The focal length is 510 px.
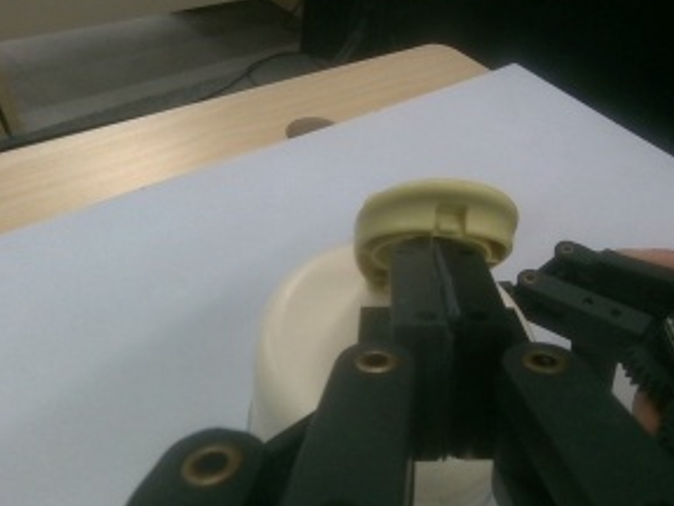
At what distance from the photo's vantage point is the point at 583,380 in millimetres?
64

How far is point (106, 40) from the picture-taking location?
1.808m

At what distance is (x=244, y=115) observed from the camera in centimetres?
42.7

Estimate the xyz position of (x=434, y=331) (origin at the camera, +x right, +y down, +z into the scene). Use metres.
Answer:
(0.015, 0.012, 0.076)

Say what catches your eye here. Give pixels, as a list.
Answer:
- pale yellow round cap [436, 216]

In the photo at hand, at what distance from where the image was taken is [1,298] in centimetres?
26.1

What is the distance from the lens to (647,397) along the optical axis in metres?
0.166

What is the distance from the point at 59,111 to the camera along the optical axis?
151.7 cm

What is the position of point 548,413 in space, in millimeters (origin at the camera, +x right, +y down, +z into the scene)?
(25, 19, 59)

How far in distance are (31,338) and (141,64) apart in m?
1.708

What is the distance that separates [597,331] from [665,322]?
2.2cm

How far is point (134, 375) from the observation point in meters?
0.241

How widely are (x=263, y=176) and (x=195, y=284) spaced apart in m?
0.098

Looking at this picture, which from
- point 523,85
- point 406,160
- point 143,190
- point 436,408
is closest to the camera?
point 436,408

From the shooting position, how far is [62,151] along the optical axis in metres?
0.374

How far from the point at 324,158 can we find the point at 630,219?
23.1 cm

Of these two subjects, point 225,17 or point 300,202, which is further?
point 225,17

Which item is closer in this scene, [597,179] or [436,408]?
[436,408]
